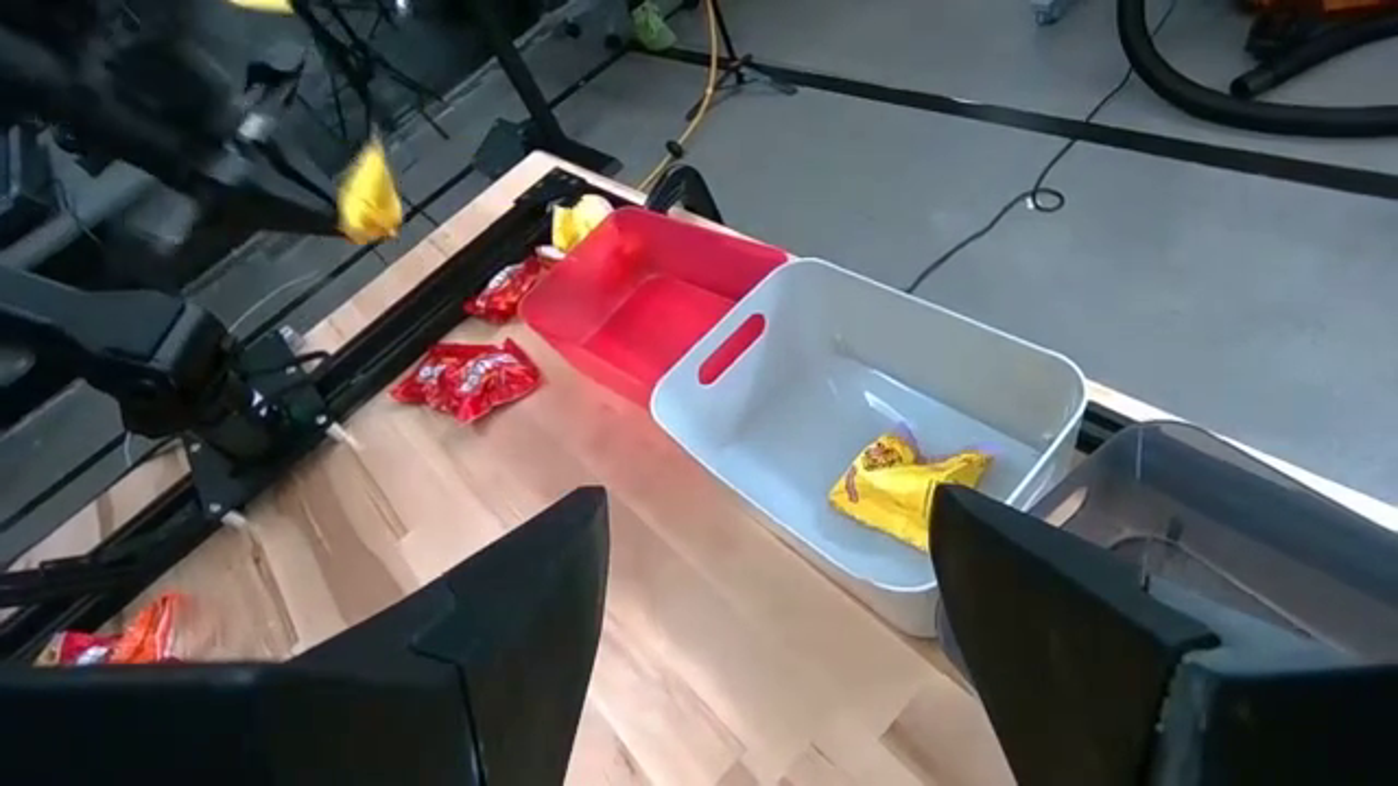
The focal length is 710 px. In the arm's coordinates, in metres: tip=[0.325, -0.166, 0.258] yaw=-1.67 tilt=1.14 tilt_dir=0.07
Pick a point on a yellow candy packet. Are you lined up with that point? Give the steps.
Yellow candy packet: at (881, 492)
Spot straight below the gripper: below the image
Gap right in the image ≈ -0.004 m
Gap up in the image ≈ 0.156 m
Image right, in the arm's axes = (cos(yaw), sin(yaw)) = (cos(-1.67), sin(-1.67)) = (-0.099, -0.995)
Image up, in the arm's axes = (-sin(yaw), cos(yaw)) = (0.995, -0.099)
Move = gap right * image right + gap up * image up = -0.004 * (-0.099, -0.995) + 0.156 * (0.995, -0.099) = (0.156, -0.011) m
New position = tip + move = (0.325, -0.166) + (0.156, -0.011) = (0.481, -0.177) m
Distance to move = sqrt(0.156^2 + (-0.011)^2) = 0.156 m
Lined up (within 0.02 m)? 0.156 >= 0.02, so no
